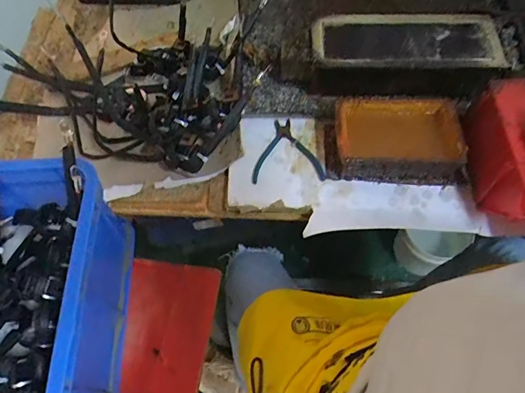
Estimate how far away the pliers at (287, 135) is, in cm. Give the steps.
Opposite edges: (251, 175), (326, 175)
Real span across the view ≈ 13.7 cm
Span in the image = 326 − 251 = 75 px
Focal length ≈ 400 px
Distance = focal length × real span / span in the image = 400 × 13.7 / 75 = 73.1 cm
